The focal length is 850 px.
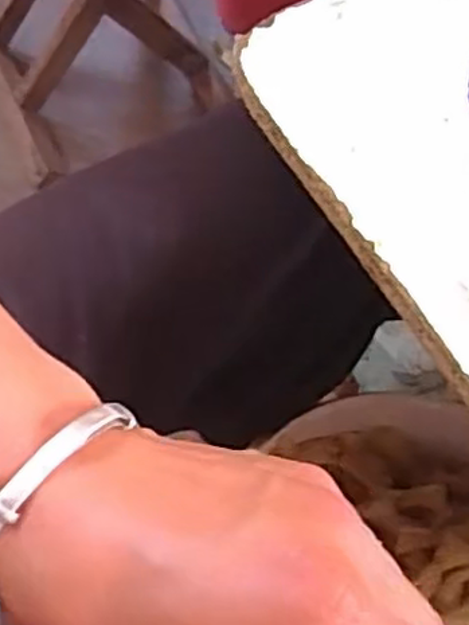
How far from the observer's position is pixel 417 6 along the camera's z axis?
1.379 ft

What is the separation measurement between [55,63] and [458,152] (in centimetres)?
64.2

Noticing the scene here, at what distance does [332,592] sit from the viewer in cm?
18.1

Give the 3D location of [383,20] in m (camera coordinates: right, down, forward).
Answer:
(0.072, -0.142, 0.415)

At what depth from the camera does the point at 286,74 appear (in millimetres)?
392

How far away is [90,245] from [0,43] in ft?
2.267

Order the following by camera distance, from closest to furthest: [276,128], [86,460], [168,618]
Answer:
1. [168,618]
2. [86,460]
3. [276,128]

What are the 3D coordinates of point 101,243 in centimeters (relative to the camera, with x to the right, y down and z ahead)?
(-6.2, -3.2, 39.0)

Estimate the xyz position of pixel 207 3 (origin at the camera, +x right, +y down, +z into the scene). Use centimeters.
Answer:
(-3.4, -38.9, 105.8)

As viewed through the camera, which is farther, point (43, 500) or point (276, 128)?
point (276, 128)

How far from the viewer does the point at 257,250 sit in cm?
39.6

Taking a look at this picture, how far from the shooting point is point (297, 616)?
17.8 cm

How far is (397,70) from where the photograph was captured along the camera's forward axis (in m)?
0.400

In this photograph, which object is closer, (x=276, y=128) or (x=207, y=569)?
(x=207, y=569)

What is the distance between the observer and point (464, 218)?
368mm

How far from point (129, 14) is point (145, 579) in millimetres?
806

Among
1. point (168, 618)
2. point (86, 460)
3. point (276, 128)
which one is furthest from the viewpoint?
point (276, 128)

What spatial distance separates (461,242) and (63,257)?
0.176 metres

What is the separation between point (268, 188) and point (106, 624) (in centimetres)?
24.9

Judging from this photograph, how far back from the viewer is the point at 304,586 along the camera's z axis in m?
0.181

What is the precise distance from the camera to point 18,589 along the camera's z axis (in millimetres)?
192

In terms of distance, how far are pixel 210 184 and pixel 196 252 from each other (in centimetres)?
3.2
